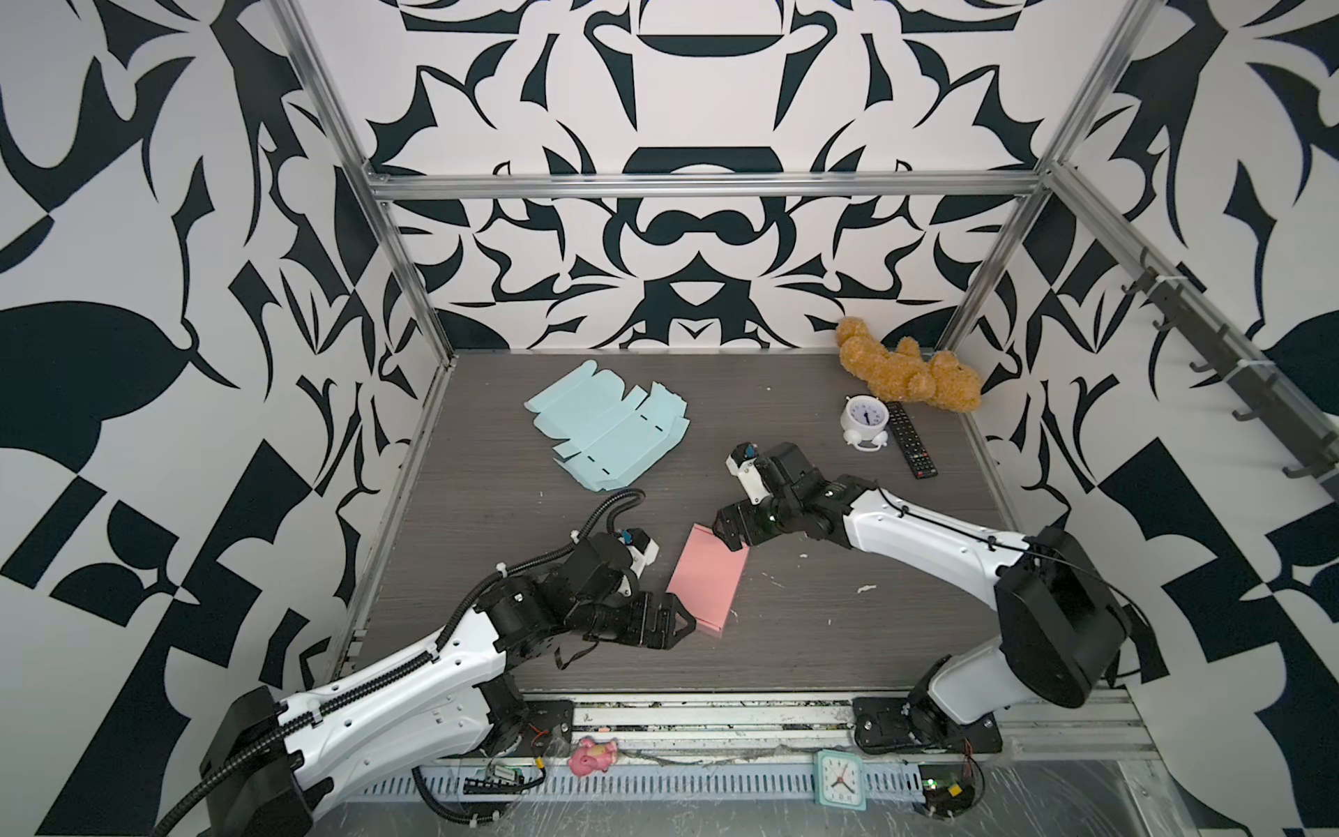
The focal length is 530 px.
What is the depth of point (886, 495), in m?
0.609
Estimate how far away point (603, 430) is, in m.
1.096
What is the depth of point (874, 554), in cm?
60.7
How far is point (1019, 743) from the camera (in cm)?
74.0
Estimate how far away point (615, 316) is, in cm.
120.1
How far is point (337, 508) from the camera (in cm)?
89.5
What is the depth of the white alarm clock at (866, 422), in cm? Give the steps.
True size: about 12.4 cm
Endpoints: (866, 393), (866, 450)
Apparent size = 450 - 393 = 57 px
Distance = focal length * true size / apparent size = 530 * 12.4 / 57 = 115.3 cm
